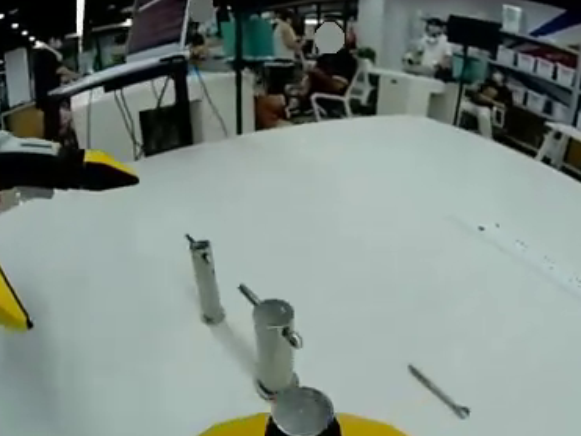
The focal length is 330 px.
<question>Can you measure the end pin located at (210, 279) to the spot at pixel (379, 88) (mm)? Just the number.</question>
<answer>3604</answer>
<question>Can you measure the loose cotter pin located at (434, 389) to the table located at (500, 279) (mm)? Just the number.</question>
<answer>157</answer>
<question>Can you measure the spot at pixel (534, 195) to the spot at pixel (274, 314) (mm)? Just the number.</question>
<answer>569</answer>
